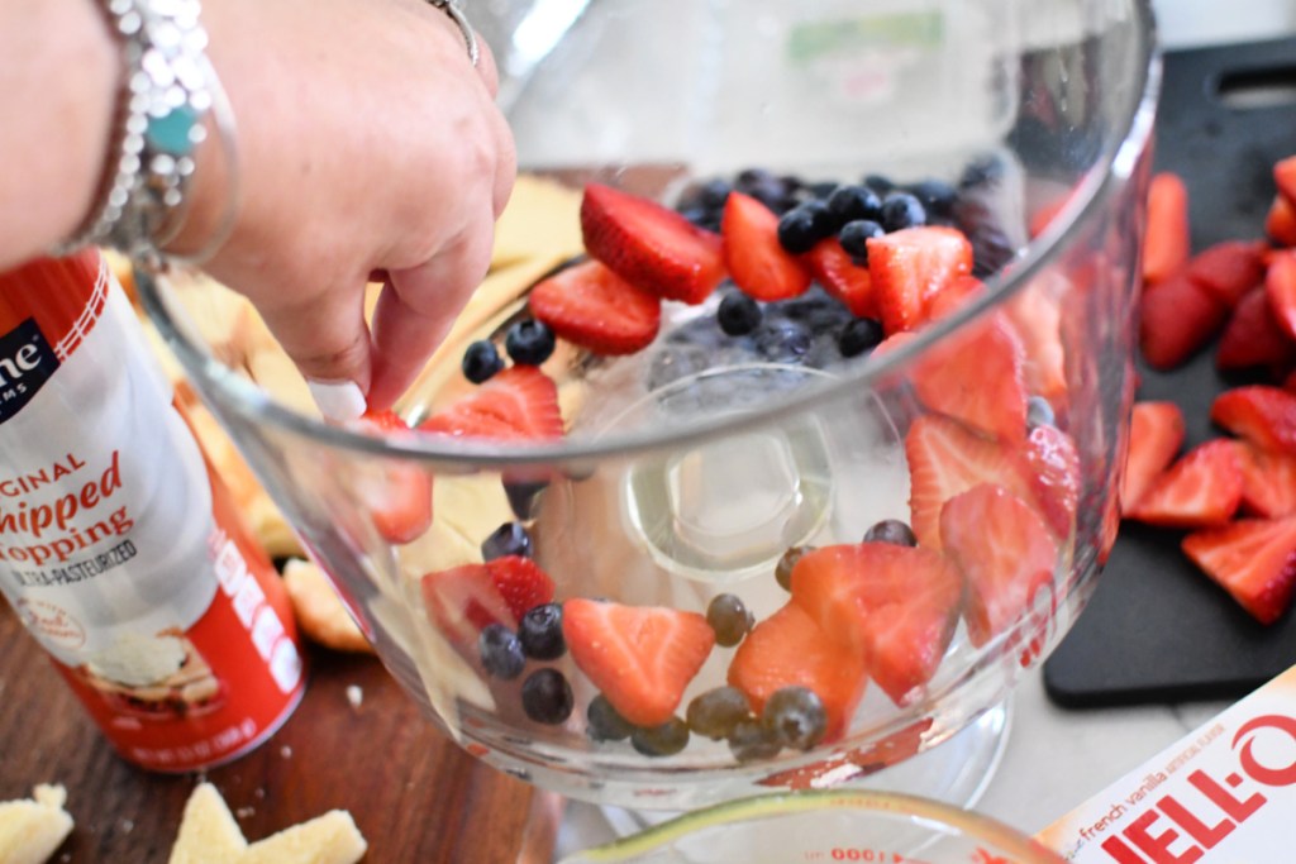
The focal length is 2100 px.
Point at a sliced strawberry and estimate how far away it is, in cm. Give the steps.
Location: (884, 607)
Edge pixels: (808, 553), (943, 650)
Size in the image = √((943 - 808)² + (650 - 553)²) = 166 px
Actual size ≈ 3.6 cm
Depth = focal length × actual size / size in the image = 2100 × 3.6 / 166 = 45.5 cm
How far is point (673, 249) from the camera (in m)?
0.598
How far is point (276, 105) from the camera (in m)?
0.418
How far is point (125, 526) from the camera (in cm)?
51.3
